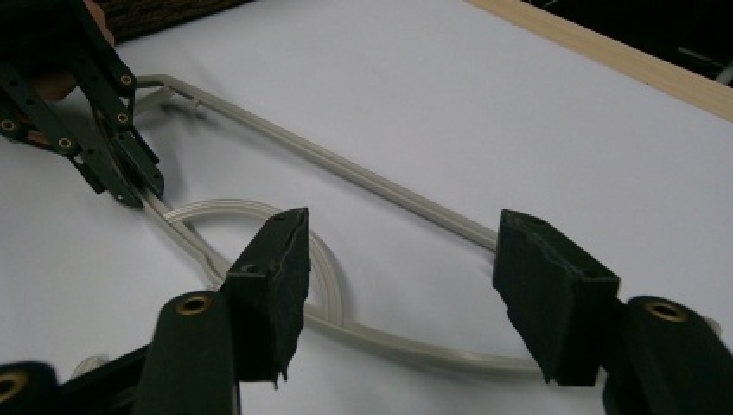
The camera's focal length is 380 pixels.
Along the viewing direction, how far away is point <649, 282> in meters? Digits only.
0.204
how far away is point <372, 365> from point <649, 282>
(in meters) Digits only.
0.158
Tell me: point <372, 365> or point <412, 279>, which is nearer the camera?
point <372, 365>
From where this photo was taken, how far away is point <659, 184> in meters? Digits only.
0.247
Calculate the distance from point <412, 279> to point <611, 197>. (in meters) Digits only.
0.144
